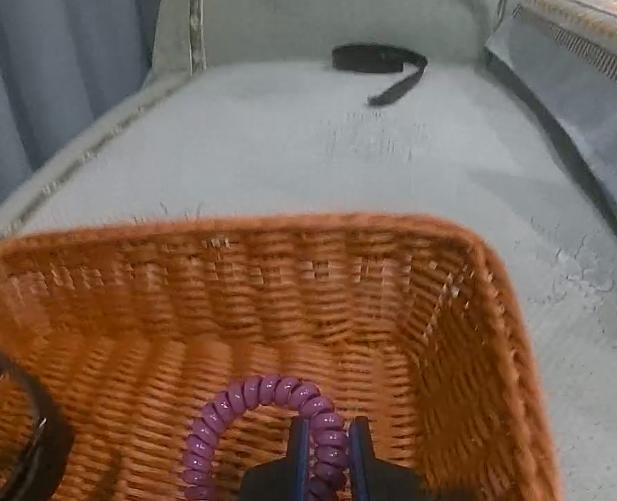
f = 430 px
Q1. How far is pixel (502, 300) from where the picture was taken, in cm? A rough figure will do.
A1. 15 centimetres.

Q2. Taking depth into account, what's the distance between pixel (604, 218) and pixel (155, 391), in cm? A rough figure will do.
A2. 40 centimetres.

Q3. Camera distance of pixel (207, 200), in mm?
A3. 359 millimetres.

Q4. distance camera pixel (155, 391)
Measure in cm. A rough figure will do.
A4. 19 centimetres.

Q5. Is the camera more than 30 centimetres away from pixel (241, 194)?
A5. Yes.

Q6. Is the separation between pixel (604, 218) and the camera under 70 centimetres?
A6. Yes.

